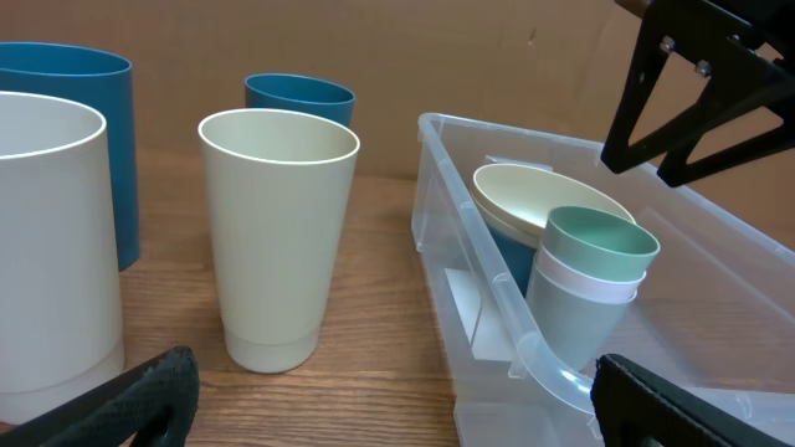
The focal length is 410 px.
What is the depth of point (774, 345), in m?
0.31
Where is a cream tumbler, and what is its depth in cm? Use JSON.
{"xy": [266, 266], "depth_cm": 23.0}
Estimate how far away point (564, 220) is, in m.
0.31
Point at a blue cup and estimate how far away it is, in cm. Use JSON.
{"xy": [307, 88], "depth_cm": 35.3}
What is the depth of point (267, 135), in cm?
26.4
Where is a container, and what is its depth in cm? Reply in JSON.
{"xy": [704, 329], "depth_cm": 36.4}
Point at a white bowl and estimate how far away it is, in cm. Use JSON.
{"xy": [519, 191], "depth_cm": 46.8}
